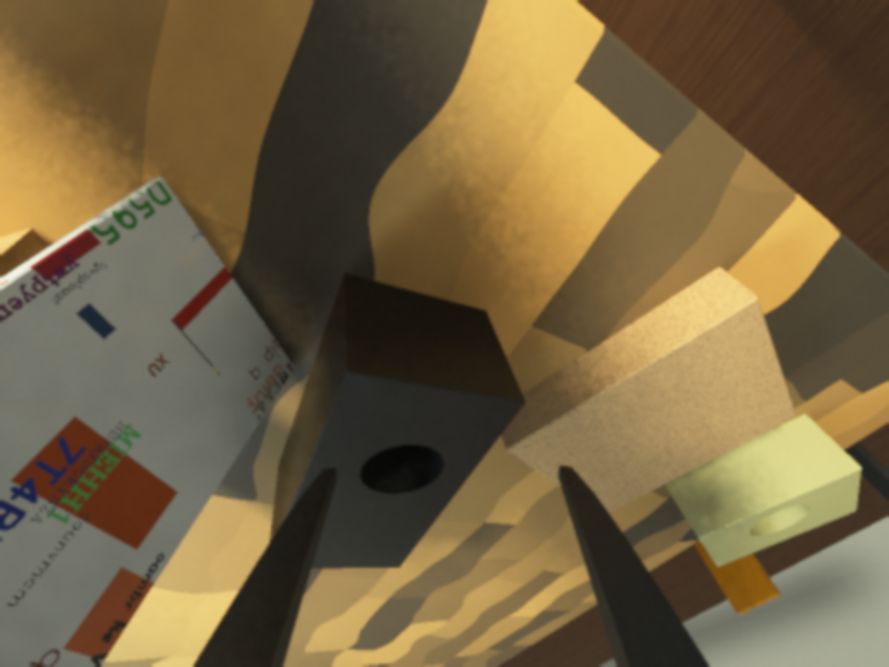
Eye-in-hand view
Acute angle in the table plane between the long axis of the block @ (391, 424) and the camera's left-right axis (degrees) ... 66°
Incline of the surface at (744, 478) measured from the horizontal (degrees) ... 90°
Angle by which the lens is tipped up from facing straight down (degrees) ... 41°
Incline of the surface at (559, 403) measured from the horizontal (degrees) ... 89°
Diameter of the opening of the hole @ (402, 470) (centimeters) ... 3.1 centimetres
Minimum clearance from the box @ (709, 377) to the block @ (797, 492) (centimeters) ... 5.5 centimetres
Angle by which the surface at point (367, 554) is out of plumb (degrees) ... 90°
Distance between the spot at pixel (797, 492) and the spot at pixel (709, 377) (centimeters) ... 14.6 centimetres
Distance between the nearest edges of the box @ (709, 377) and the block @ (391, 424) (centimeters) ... 3.6 centimetres
